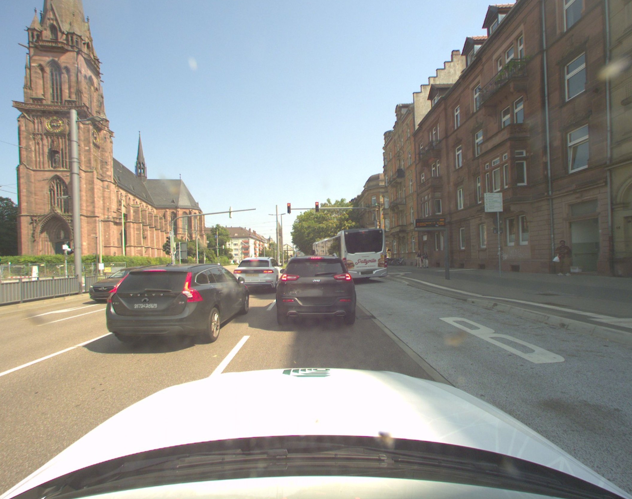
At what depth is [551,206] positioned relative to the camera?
16.4 metres

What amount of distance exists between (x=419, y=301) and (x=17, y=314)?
13749mm

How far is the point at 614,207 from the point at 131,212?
78.9 metres

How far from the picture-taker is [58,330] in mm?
6579

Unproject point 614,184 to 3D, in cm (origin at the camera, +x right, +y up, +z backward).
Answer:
(1288, 276, -1333)

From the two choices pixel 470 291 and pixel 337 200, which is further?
pixel 337 200

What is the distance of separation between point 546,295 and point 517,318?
452 cm

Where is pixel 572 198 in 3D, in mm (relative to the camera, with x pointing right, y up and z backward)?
(12782, 2472, -15290)

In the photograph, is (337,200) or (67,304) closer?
(67,304)

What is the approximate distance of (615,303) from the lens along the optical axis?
25.6ft

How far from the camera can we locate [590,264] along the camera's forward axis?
15636 mm

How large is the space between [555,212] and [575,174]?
2.09 metres

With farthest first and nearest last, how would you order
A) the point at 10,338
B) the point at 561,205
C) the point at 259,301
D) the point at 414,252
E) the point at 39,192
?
the point at 39,192
the point at 414,252
the point at 561,205
the point at 259,301
the point at 10,338

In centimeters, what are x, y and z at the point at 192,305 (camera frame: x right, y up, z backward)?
(-211, -94, -481)

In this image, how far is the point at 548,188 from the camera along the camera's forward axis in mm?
16518

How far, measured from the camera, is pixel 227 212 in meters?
23.3

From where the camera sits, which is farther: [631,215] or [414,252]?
[414,252]

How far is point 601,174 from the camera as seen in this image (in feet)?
45.5

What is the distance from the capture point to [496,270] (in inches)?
806

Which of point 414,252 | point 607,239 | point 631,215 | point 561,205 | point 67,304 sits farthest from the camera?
point 414,252

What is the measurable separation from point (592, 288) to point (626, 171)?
6.24m

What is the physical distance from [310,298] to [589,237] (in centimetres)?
1708

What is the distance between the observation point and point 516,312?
6.84 meters
